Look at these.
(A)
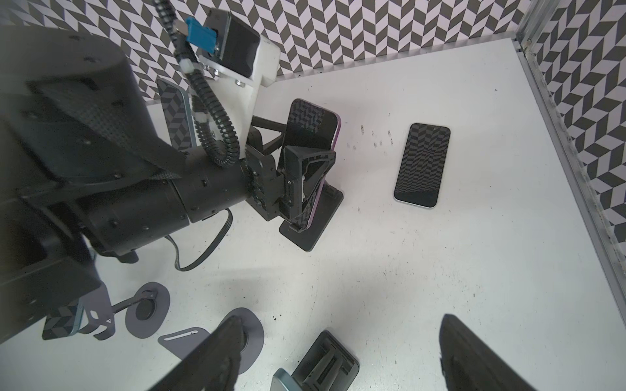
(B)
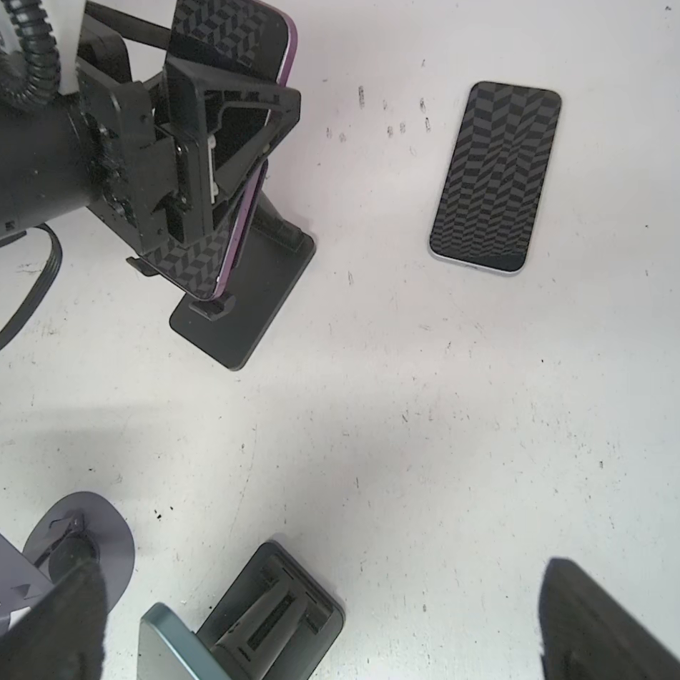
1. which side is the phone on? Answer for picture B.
right
